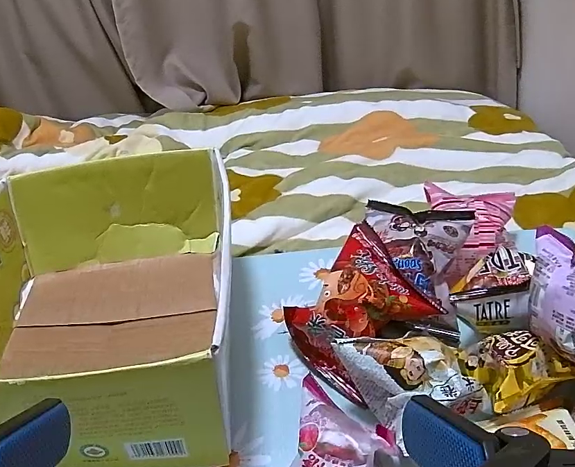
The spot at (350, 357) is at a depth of 0.36 m.
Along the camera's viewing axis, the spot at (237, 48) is 1.44 m out.
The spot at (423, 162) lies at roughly 1.10 m from the camera.
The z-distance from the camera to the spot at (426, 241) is 0.46 m.
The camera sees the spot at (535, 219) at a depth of 0.90 m.
